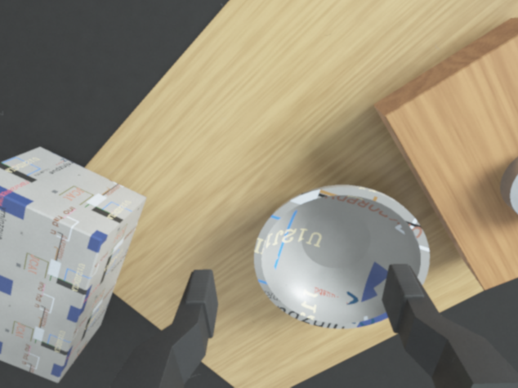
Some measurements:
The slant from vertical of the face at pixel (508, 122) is 90 degrees.
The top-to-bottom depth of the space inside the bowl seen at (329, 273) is 2.5cm.
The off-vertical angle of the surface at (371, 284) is 48 degrees.
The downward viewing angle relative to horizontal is 64 degrees.
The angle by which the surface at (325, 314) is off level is 71 degrees.
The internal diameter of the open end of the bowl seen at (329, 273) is 8.4cm.
